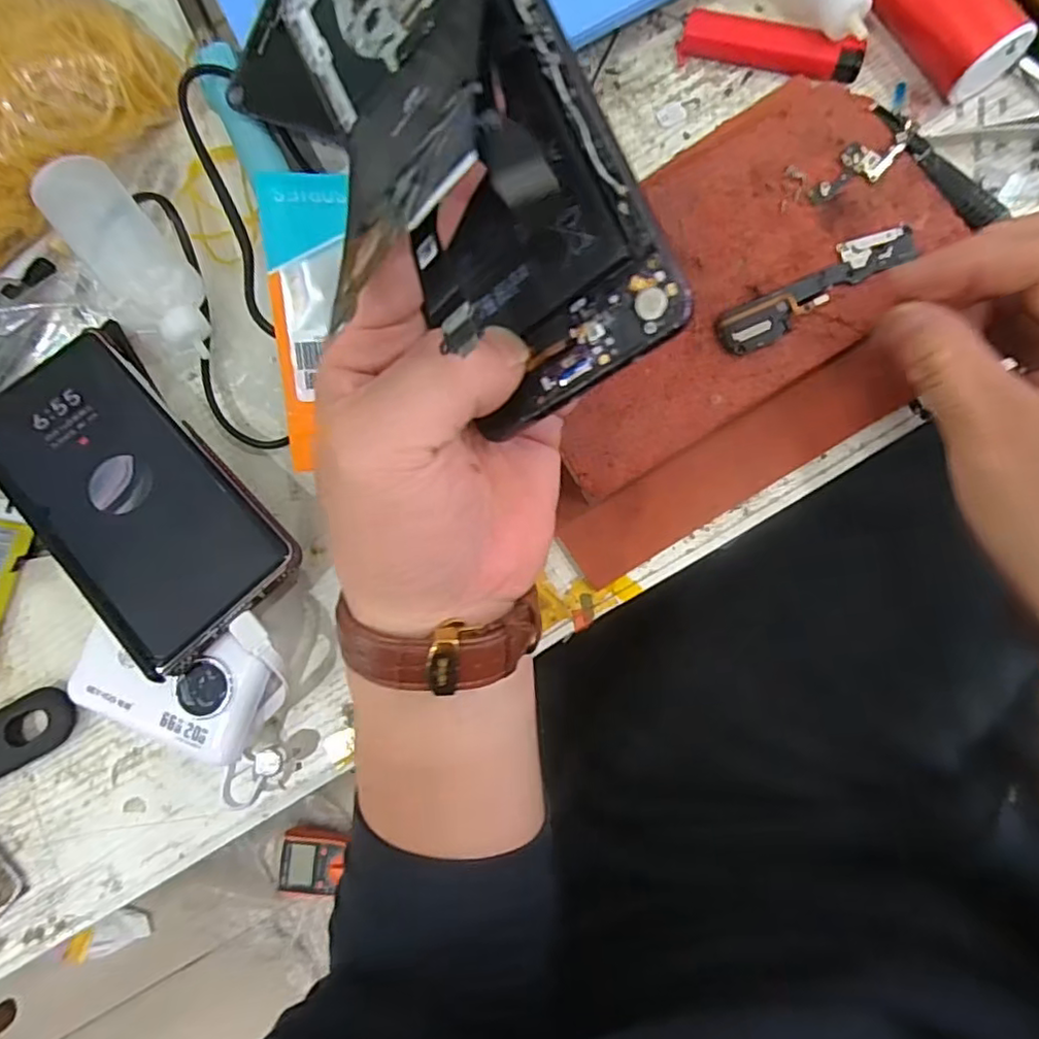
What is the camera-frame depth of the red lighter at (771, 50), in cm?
29.2
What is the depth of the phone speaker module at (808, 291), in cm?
25.1
